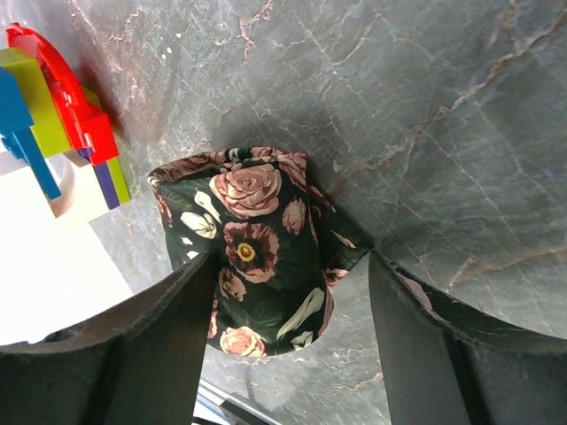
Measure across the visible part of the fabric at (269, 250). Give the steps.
Real size: about 8.9 cm
Endpoints: (223, 151), (311, 341)
Size in pixels = sqrt((311 - 223)^2 + (341 - 151)^2) = 209 px
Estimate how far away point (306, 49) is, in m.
0.13
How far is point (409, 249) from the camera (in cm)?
13.8
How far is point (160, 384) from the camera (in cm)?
8.8
